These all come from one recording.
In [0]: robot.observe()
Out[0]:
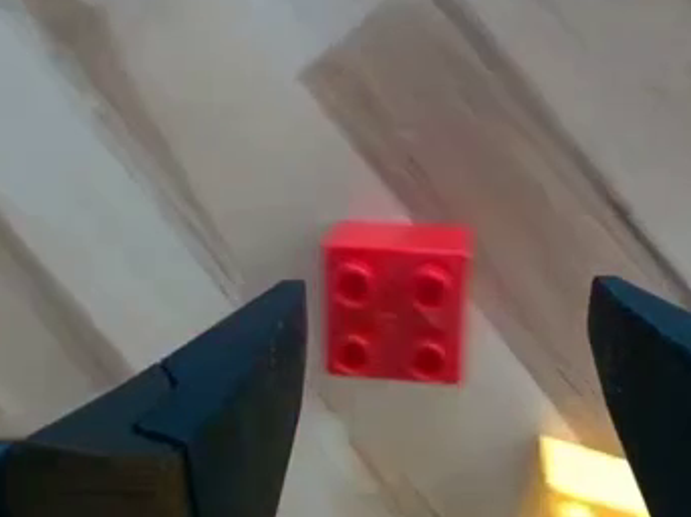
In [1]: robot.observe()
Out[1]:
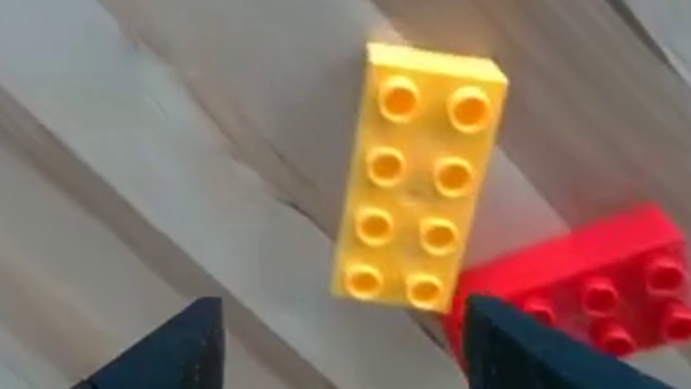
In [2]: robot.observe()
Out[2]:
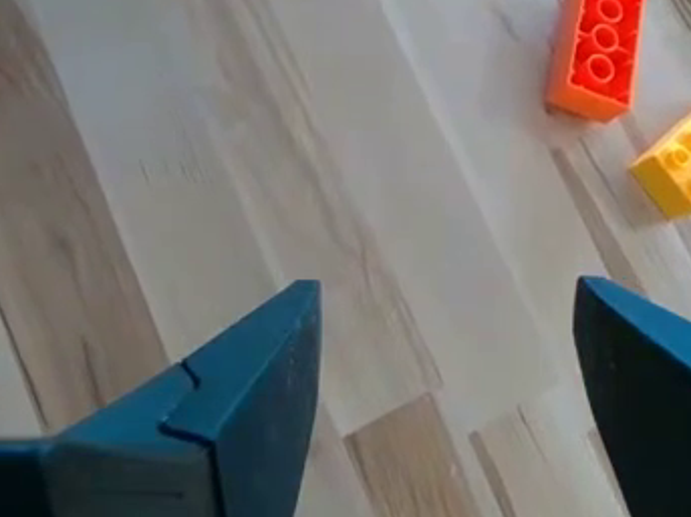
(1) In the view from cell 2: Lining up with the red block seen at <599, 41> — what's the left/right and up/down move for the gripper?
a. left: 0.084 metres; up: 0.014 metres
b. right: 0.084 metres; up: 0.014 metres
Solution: b
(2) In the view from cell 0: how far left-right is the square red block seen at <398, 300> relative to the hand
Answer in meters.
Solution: left: 0.010 metres
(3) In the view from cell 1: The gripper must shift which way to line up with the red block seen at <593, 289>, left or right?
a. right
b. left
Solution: a
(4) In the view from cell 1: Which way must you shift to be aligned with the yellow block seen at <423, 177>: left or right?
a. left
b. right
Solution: b
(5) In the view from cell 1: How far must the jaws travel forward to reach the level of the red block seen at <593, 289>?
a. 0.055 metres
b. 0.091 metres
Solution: a
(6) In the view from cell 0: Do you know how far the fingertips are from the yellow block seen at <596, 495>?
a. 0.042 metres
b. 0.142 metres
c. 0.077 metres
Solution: c
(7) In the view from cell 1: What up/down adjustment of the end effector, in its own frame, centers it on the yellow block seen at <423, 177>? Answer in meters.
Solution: up: 0.006 metres
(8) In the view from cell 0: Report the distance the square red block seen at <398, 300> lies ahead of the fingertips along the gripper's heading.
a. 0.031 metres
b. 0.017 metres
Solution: a
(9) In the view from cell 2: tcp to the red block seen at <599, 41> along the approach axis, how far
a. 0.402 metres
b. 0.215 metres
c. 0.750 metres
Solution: b
